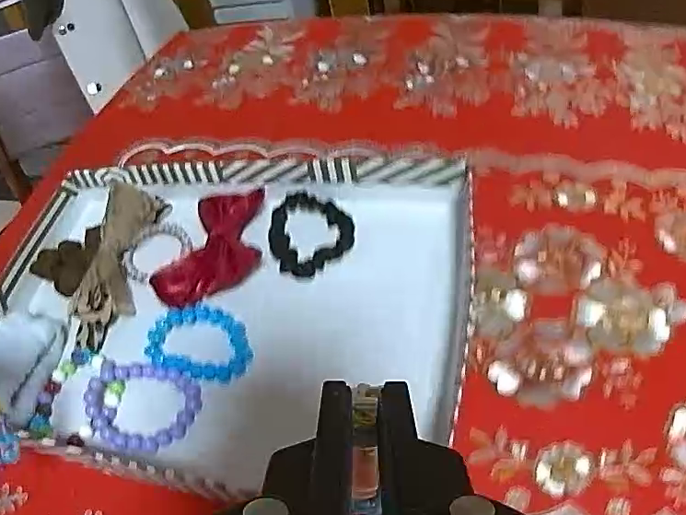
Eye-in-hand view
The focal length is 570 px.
The vector from the tray seen at <383, 314> to the black scrunchie seen at <281, 247> has a length of 9.0 cm.
Width-wise, the black scrunchie comes in at 5.7 cm.
The depth of the black scrunchie is 38.3 cm.
The tray has a depth from the camera of 33.9 cm.
